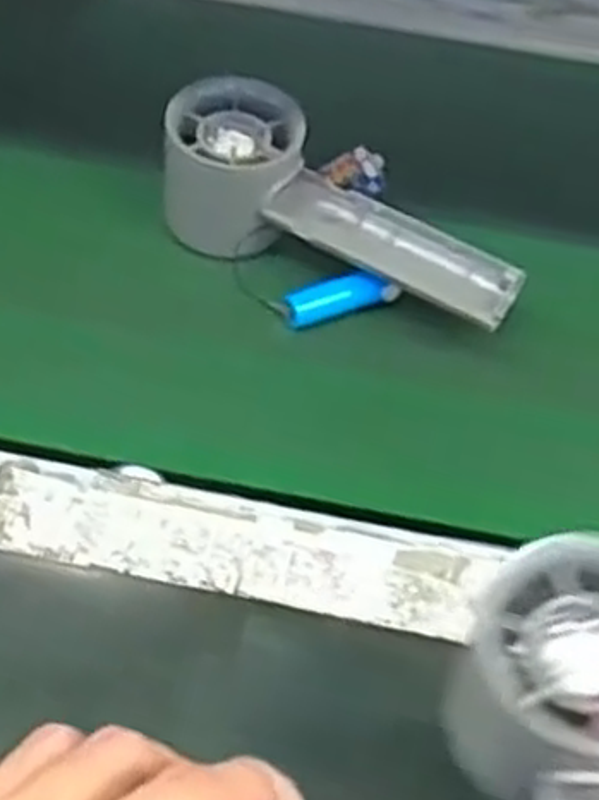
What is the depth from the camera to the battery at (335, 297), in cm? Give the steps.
Edges: (286, 319), (396, 285)
Actual size across the view ≈ 4.9 cm
Size in pixels = sqrt((396 - 286)^2 + (319 - 285)^2) = 115 px
Focal length ≈ 1150 px
Distance = focal length * actual size / size in pixels = 1150 * 4.9 / 115 = 49.0 cm
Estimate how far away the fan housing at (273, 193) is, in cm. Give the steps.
Edges: (164, 179), (524, 274)
Actual size across the view ≈ 15.6 cm
Size in pixels = sqrt((524 - 164)^2 + (274 - 179)^2) = 372 px
Distance = focal length * actual size / size in pixels = 1150 * 15.6 / 372 = 48.2 cm
